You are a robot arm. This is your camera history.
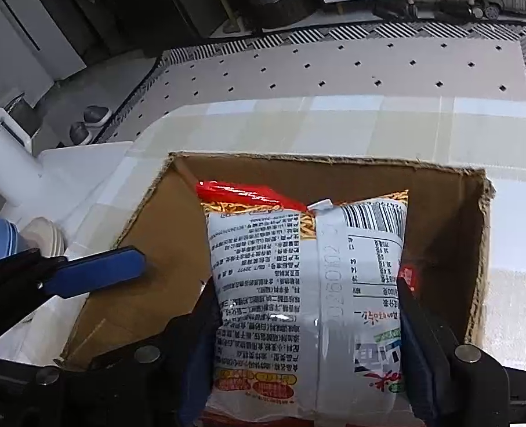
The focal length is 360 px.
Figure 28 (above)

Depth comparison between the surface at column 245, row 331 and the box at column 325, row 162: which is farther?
The box at column 325, row 162.
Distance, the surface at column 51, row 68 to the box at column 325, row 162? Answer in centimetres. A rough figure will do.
365cm.
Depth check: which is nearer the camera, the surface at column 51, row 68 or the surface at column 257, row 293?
The surface at column 257, row 293.
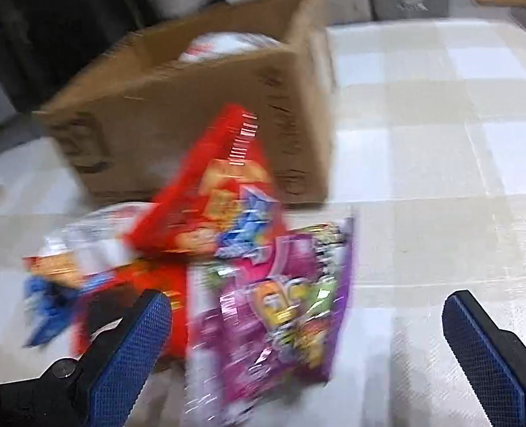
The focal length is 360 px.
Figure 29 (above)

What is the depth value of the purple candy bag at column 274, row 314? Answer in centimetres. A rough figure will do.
16cm.
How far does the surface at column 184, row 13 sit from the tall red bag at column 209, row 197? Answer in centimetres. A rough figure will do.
186cm.
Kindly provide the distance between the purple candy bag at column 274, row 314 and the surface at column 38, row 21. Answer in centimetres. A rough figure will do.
263cm.
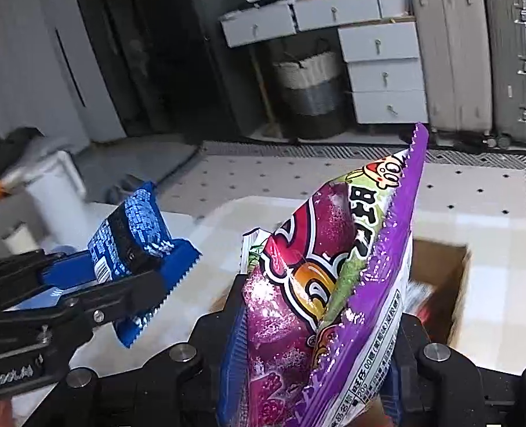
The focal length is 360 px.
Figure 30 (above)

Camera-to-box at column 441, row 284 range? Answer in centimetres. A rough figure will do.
32cm.
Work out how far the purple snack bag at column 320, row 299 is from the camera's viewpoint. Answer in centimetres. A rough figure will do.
10cm.
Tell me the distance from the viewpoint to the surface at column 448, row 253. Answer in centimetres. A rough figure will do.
30cm.
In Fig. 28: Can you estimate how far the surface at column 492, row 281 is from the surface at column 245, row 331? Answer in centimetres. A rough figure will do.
20cm.
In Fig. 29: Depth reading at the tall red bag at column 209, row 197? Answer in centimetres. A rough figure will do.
18cm.
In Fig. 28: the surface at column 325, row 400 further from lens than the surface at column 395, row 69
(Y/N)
N.
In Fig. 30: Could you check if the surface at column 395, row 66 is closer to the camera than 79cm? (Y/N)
N.
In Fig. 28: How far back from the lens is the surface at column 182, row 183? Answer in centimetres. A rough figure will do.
25cm.
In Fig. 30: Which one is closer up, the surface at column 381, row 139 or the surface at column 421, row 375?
The surface at column 421, row 375.
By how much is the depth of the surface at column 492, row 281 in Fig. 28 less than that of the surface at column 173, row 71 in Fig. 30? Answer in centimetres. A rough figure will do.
208cm.
